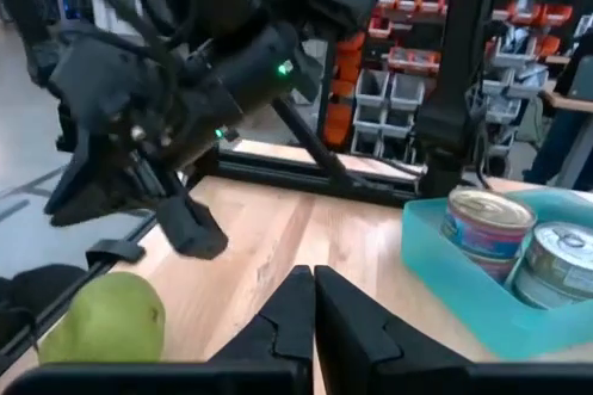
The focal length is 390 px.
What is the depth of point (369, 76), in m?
2.131
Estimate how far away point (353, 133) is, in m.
2.229
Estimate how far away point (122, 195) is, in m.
0.256
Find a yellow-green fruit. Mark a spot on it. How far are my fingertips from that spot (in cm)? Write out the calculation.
Where the fingertips would meet: pixel (310, 282), depth ≈ 10.9 cm
Yellow-green fruit: pixel (110, 328), depth ≈ 26.4 cm
Ahead = object depth − fingertip depth = 26.4 − 10.9 = 15.5 cm
Right of the fingertips ≈ -12.2 cm
Down from the fingertips ≈ 5.8 cm
Total distance = √(ahead² + right² + down²) = √(15.5² + (-12.2)² + 5.8²) = 20.6 cm
